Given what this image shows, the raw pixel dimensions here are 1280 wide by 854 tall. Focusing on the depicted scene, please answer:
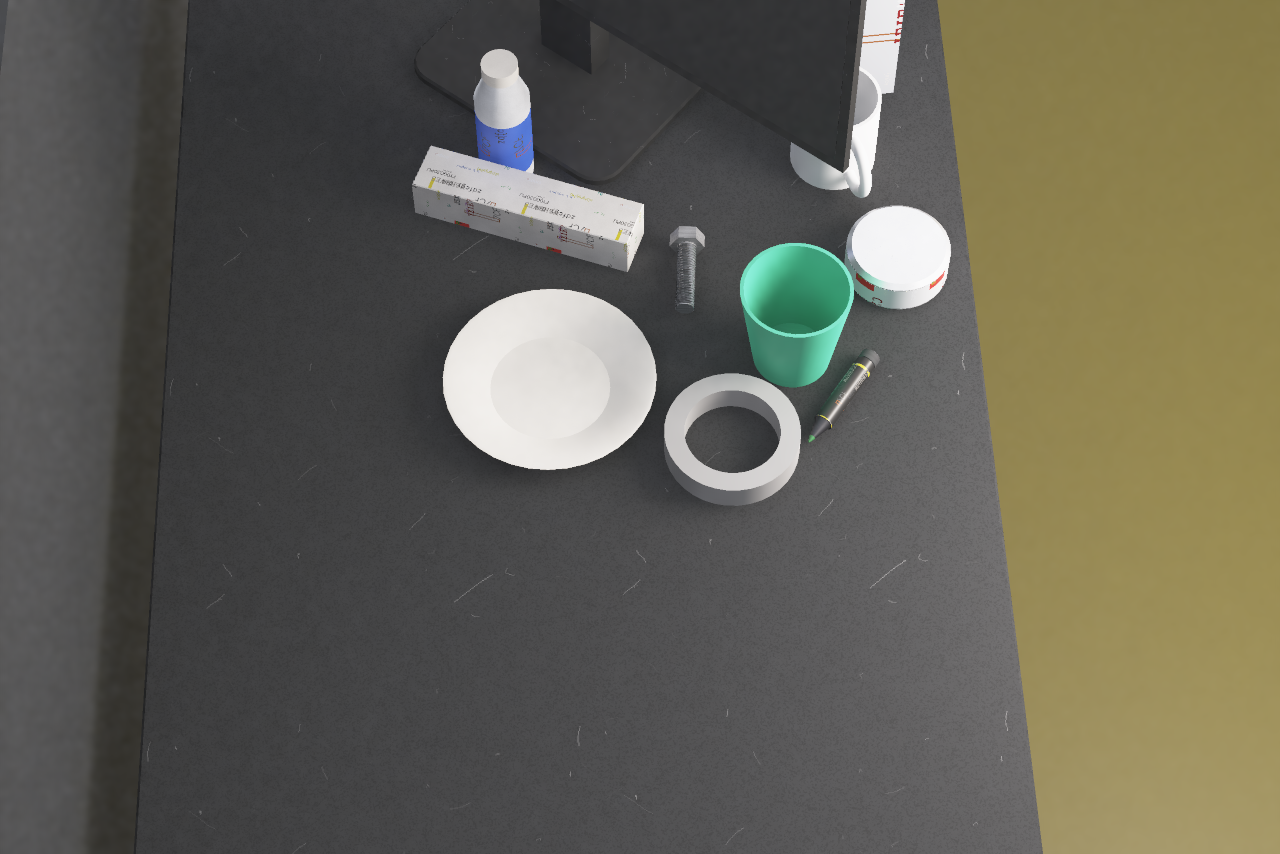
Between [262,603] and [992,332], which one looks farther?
[992,332]

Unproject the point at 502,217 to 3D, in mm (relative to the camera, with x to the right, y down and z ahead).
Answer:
(-113, -172, 2197)

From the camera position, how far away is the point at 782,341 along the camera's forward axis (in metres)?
2.07

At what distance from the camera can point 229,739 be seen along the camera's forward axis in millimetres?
1986

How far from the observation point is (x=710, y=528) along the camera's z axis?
6.819 ft

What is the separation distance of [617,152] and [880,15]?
0.25 metres

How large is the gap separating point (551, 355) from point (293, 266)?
23.3 centimetres

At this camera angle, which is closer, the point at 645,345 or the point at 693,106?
the point at 645,345

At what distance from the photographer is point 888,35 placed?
223.2cm

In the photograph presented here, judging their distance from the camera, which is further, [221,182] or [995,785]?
[221,182]

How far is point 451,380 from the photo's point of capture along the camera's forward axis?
2129mm

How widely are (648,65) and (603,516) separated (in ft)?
1.45

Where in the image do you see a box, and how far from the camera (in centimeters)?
(528, 208), 218.7 centimeters

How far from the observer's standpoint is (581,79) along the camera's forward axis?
229.6 cm

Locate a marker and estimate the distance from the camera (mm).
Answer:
[844, 392], 2124 mm

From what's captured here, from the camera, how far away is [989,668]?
6.613ft

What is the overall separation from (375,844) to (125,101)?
2.265 feet

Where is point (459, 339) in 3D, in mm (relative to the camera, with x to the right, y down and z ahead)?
(-145, -70, 2147)

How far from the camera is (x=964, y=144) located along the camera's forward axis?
3.19 meters
